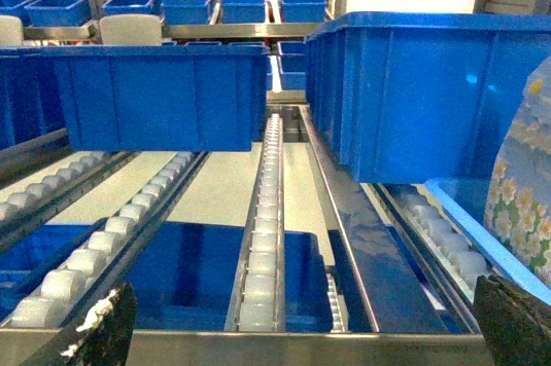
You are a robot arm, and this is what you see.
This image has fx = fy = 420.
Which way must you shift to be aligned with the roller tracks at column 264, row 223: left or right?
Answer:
left
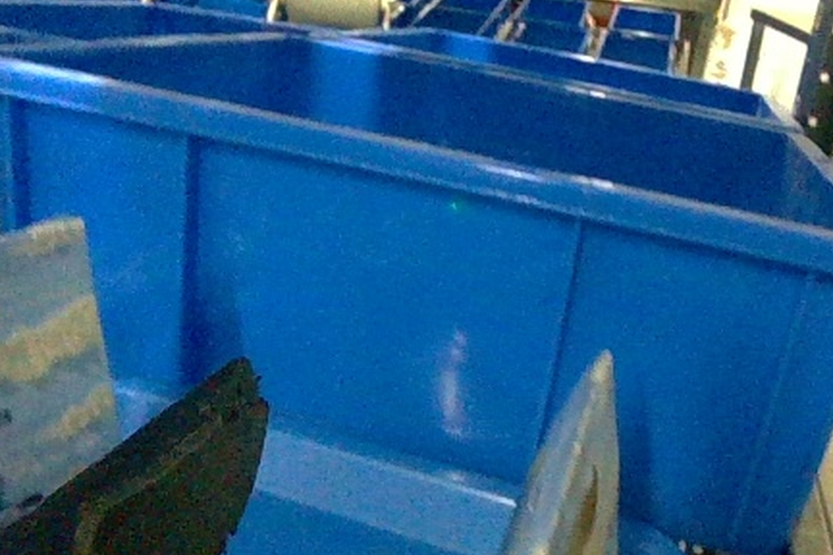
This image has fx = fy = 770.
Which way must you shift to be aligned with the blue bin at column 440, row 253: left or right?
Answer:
left
